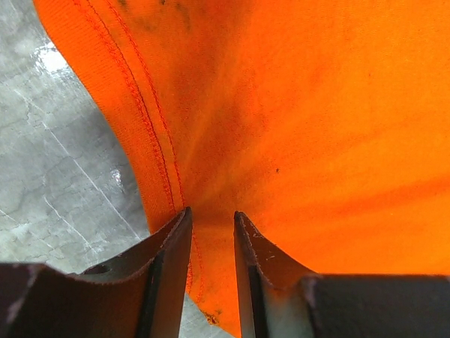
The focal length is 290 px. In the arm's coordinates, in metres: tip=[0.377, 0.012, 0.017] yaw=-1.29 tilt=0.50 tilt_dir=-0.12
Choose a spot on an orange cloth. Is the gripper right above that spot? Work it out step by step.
Orange cloth: pixel (307, 116)
Going straight down, the gripper lands at: (209, 209)
Offset right in the image ~ 0.050 m
Offset up in the image ~ 0.048 m
Image right, in the arm's axes = (cos(yaw), sin(yaw)) = (cos(-1.29), sin(-1.29)) = (0.277, -0.961)
Image up, in the arm's axes = (-sin(yaw), cos(yaw)) = (0.961, 0.277)
Move = offset right * image right + offset up * image up = 0.050 * (0.277, -0.961) + 0.048 * (0.961, 0.277) = (0.060, -0.035) m
New position = tip + move = (0.377, 0.012) + (0.060, -0.035) = (0.437, -0.023) m
Distance to move = sqrt(0.060**2 + (-0.035)**2) = 0.069 m
Lined up (within 0.02 m)? 0.069 >= 0.02, so no
